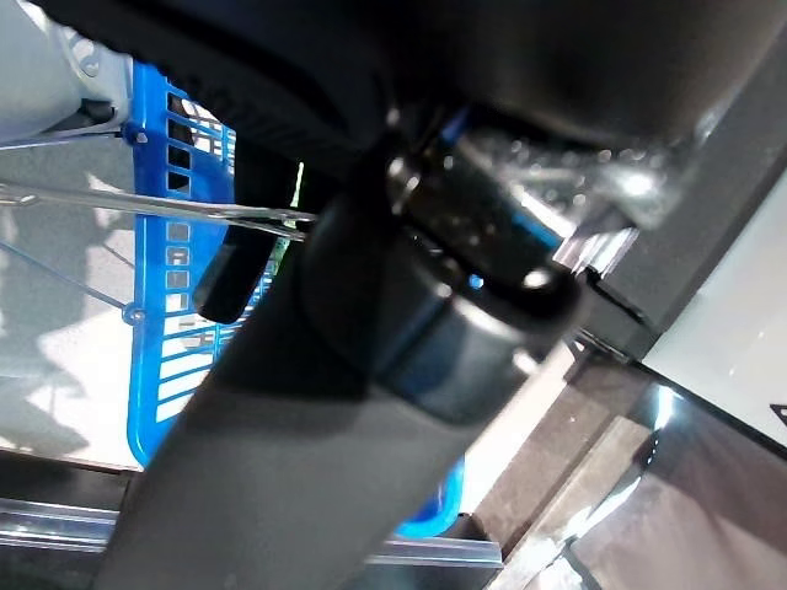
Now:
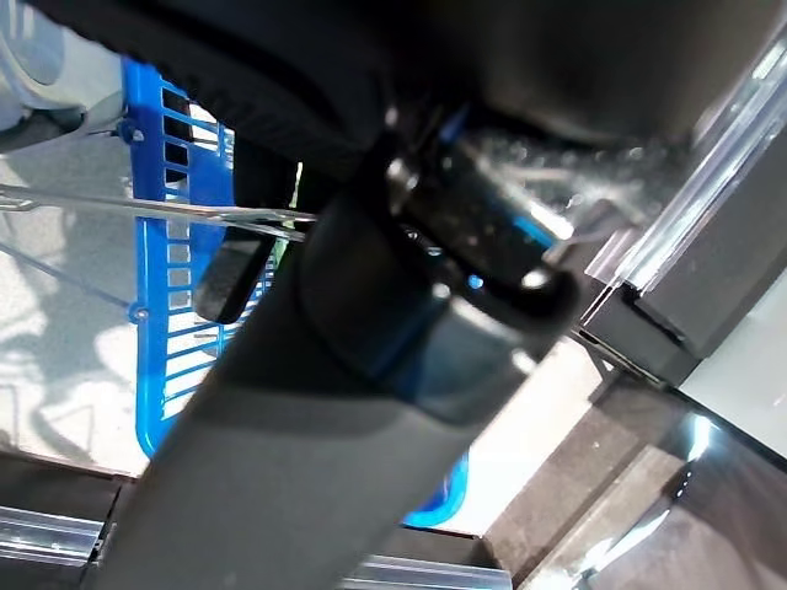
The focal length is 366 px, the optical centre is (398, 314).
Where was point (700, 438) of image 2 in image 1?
[664, 407]
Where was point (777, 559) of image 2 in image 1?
[739, 513]
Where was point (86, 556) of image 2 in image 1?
[105, 543]
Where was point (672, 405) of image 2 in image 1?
[637, 378]
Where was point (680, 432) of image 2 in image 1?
[646, 402]
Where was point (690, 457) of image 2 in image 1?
[656, 426]
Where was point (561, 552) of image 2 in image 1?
[544, 521]
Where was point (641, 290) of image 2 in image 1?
[601, 273]
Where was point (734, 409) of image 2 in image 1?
[691, 377]
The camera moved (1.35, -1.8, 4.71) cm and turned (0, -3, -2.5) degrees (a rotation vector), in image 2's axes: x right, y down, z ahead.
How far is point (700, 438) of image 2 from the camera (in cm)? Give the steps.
Same point in image 1: (664, 407)
Lens distortion: small
Without the rotation = (664, 407) rotated by (0, 3, 2.5) degrees = (690, 423)
Disparity in y = 423 - 438 = -15 px
Pixels from centre = 423 - 314 = 109 px
Depth = (focal length * move down - pixels from centre * move ahead) / disparity = (366 * (-1.8) - 109 * 4.71) / (-15) = (-658.8 - 513.39) / (-15) = -1172.19 / (-15) = 78.1 cm
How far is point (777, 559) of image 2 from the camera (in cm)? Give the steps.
Same point in image 1: (739, 513)
Lens distortion: too large to triangulate
Estimated depth ~ 65.8 cm
